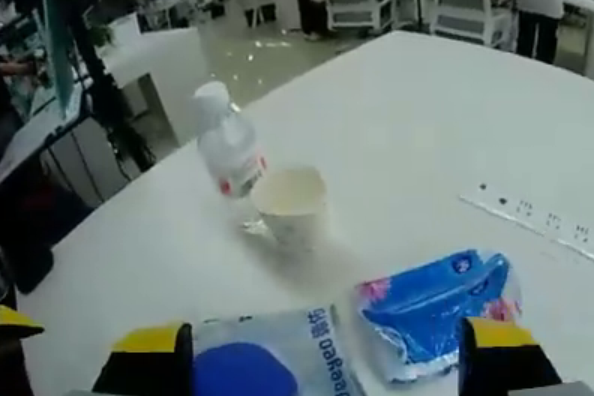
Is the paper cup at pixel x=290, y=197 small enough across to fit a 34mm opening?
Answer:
no
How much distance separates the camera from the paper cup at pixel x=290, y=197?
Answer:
approximately 11.4in
